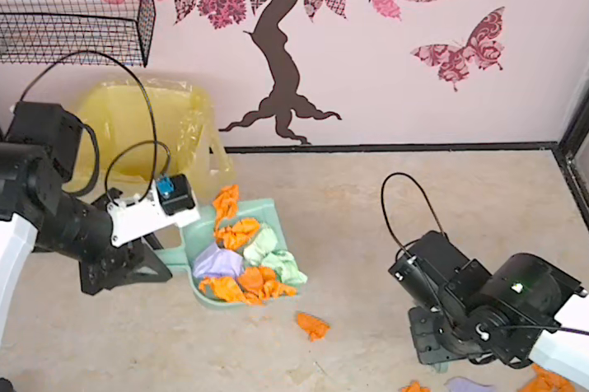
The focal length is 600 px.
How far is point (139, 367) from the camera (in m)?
0.94
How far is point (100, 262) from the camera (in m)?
0.61
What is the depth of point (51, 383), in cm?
92.3
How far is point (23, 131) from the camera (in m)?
0.55
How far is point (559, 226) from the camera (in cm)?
111.2
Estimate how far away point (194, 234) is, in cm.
73.7
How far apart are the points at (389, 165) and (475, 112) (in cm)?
21.1
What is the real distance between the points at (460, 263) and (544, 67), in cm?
74.9
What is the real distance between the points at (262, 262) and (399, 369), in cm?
38.0
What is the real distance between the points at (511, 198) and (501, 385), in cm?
39.6
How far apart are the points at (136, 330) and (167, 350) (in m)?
0.07
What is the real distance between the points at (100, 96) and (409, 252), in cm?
59.0
